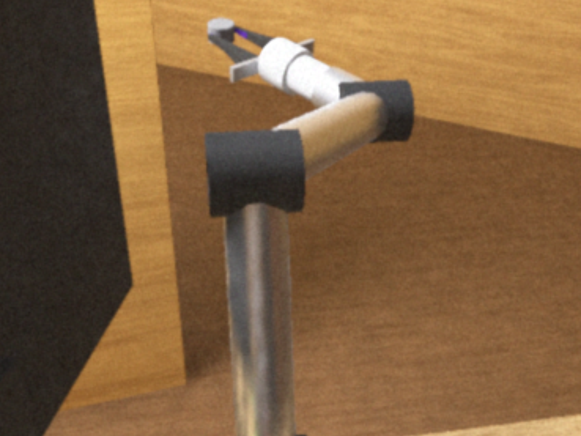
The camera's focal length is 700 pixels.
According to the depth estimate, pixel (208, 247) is 2378 millimetres from the camera.
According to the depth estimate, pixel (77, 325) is 641 millimetres from the camera.
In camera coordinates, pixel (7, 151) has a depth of 498 millimetres.
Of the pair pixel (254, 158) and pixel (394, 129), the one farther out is pixel (394, 129).
